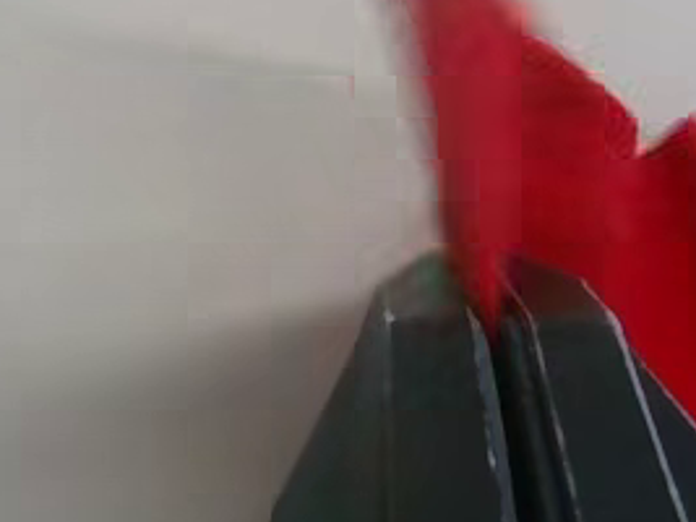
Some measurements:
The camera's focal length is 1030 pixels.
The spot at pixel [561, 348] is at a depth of 7.0cm.
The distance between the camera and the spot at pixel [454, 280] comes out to 8.1cm.
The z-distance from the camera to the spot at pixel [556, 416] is 6.6cm.
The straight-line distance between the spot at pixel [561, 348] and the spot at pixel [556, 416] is 0.6cm.
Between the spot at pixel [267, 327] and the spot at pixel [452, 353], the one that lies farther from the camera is the spot at pixel [267, 327].
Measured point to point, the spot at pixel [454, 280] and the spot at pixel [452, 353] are 1.1cm apart.
